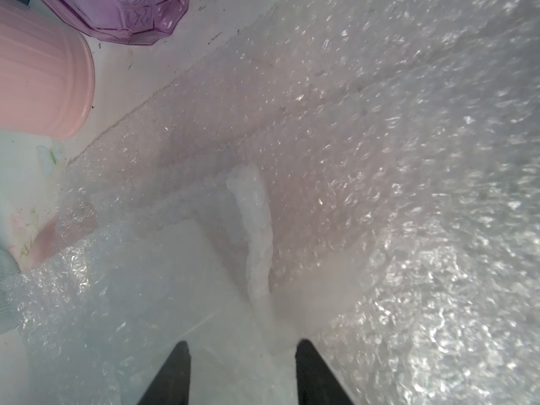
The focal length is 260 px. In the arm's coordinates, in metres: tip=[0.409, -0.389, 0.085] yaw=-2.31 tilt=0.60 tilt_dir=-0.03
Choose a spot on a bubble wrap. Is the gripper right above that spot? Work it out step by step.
Bubble wrap: pixel (405, 146)
Spot straight below the gripper: (289, 280)
Gap right in the image ≈ 0.057 m
Gap up in the image ≈ 0.068 m
Image right, in the arm's axes = (cos(yaw), sin(yaw)) = (cos(-2.31), sin(-2.31)) = (-0.674, -0.739)
Image up, in the arm's axes = (-sin(yaw), cos(yaw)) = (0.739, -0.674)
Move = gap right * image right + gap up * image up = 0.057 * (-0.674, -0.739) + 0.068 * (0.739, -0.674) = (0.012, -0.088) m
Target = tip + move = (0.409, -0.389) + (0.012, -0.088) = (0.421, -0.477) m
Distance to move = sqrt(0.012^2 + (-0.088)^2) = 0.089 m
Lined up (within 0.02 m)? 0.089 >= 0.02, so no
